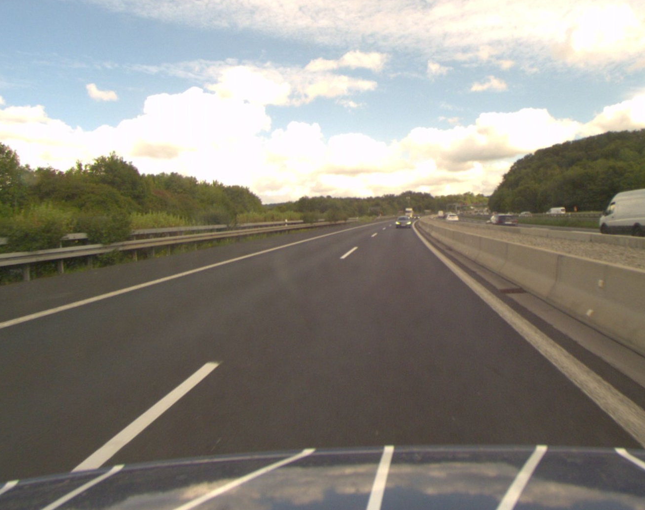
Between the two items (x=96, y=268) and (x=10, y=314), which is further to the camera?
(x=96, y=268)

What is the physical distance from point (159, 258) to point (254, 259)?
15.3 ft

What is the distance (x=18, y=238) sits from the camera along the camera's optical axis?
1322 centimetres

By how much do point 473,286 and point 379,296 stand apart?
231cm

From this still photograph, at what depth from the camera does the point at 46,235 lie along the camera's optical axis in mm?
14175

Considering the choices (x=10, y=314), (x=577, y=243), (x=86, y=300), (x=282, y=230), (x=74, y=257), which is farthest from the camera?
(x=282, y=230)

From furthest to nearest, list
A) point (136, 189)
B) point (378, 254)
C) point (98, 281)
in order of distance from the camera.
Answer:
point (136, 189) > point (378, 254) > point (98, 281)

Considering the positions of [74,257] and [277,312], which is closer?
[277,312]

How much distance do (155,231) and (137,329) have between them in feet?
44.9

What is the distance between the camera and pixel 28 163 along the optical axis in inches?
2327

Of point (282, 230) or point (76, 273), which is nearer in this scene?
point (76, 273)

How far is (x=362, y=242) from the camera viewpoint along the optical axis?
1050 inches

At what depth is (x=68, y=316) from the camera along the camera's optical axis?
882cm

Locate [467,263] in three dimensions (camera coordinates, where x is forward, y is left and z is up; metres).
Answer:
(14.63, -4.98, -0.29)

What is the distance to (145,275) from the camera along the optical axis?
14.3 metres

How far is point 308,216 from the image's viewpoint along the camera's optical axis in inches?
1936

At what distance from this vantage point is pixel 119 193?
57919 mm

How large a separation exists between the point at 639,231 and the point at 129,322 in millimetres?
22308

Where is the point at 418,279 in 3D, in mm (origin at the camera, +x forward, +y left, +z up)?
(11365, -2545, -616)

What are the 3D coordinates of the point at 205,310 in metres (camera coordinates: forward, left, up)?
(8.79, 2.02, -0.98)

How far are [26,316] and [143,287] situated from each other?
315cm

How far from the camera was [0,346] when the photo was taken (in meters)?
6.97

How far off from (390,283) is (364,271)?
2.76 m
